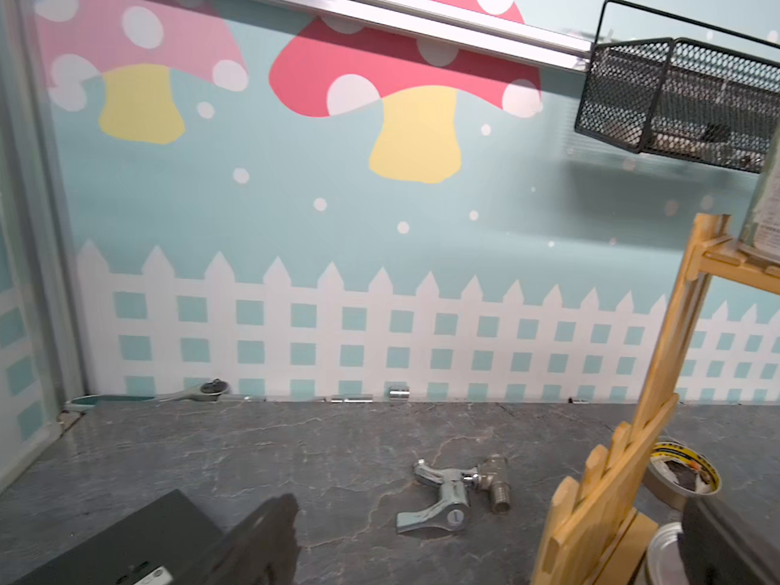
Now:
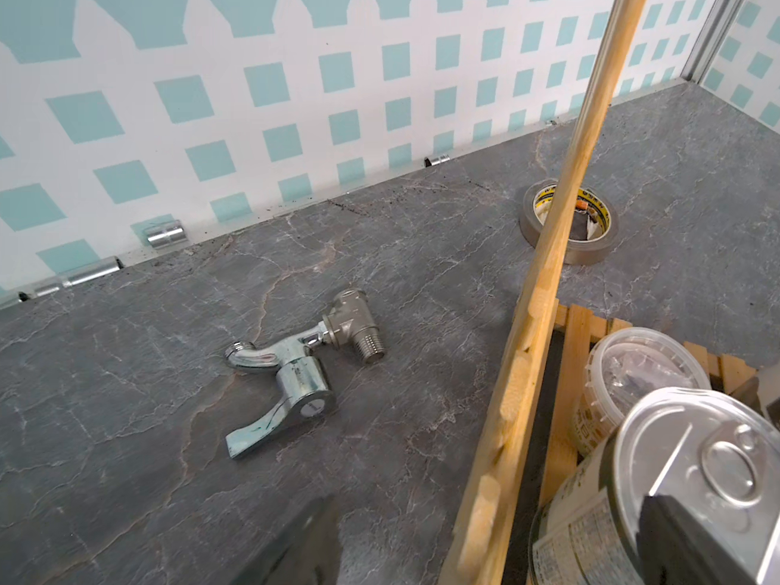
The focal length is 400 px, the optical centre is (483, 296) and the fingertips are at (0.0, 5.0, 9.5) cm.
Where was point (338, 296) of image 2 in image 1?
[490, 456]
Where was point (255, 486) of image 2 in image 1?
[403, 554]
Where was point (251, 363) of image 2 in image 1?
[426, 476]
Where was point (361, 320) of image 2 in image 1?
[501, 476]
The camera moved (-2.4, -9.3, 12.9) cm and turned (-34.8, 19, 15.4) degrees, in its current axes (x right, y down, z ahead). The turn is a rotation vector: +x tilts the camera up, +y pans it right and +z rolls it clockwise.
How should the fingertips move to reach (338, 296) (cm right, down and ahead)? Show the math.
In image 1: (490, 456)
Lens distortion: small, but non-square pixels can throw off triangulation
Depth by eye ~ 29.2 cm
Right of the camera = (x - centre x) * depth / focal length = (338 - 483) * 29.2 / 400 = -10.6 cm
Down from the camera = (y - centre y) * depth / focal length = (296 - 296) * 29.2 / 400 = 0.0 cm
Offset = (right, down, depth) - fingertips = (-10.6, 0.0, 29.2) - (0.0, 5.0, 9.5) = (-10.6, -5.0, 19.7) cm
Between the fingers? no
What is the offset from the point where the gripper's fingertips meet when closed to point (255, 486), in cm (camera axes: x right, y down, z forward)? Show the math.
In image 1: (403, 554)
Lens distortion: small
Without the rotation = (403, 554) rotated by (34.8, -19, -15.4) degrees = (315, 320)
Parallax in y = 320 - 486 = -166 px
Pixels from centre = 320 - 296 = 24 px
Depth = (focal length * move down - pixels from centre * move ahead) / parallax = (400 * (-9.3) - 24 * 12.9) / (-166) = (-3720 - 309.6) / (-166) = -4029.6 / (-166) = 24.3 cm
Right of the camera ~ -14.0 cm
Down from the camera ~ 10.8 cm
Offset = (right, down, depth) - fingertips = (-14.0, 10.8, 24.3) - (0.0, 5.0, 9.5) = (-14.0, 5.8, 14.8) cm
Between the fingers? no
